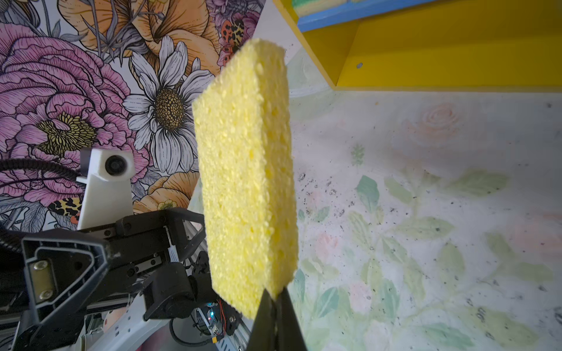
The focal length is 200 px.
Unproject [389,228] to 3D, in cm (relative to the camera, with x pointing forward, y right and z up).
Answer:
(26.9, 15.6, -5.5)

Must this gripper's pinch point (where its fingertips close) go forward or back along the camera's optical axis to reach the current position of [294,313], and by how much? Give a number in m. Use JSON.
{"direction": "back", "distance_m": 0.020}

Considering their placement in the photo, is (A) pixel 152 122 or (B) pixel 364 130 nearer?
(B) pixel 364 130

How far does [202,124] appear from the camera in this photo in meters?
0.11

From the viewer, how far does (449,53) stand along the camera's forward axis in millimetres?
258

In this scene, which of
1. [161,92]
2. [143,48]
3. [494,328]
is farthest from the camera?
[161,92]

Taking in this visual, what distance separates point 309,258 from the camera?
33.3cm

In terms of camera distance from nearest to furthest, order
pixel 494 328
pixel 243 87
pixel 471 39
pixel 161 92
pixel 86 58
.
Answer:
pixel 243 87
pixel 494 328
pixel 471 39
pixel 86 58
pixel 161 92

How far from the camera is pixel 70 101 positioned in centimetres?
42.6

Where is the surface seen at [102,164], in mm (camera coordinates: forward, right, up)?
(204, -180, 21)

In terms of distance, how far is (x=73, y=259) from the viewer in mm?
159

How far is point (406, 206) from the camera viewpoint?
262 mm

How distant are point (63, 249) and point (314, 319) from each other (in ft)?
1.02

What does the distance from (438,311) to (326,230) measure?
0.16 meters

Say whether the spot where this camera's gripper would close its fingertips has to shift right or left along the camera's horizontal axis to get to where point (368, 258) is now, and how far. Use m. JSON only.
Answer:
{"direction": "right", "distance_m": 0.133}

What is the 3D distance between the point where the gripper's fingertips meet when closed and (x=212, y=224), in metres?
0.05

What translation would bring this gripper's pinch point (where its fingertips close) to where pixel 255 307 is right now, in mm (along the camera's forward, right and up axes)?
(-3, -8, -3)

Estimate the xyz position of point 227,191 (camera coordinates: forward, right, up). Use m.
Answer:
(0.100, -0.025, -0.003)

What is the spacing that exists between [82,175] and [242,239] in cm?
22.6

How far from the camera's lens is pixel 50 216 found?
46.1cm

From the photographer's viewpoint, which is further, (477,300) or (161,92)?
(161,92)

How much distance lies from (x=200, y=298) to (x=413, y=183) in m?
0.41

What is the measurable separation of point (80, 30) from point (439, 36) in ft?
2.12

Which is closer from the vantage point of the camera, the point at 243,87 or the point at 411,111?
the point at 243,87

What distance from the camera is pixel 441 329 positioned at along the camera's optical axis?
0.712 feet

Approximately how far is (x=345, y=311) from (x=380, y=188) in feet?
0.57

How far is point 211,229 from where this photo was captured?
0.12 meters
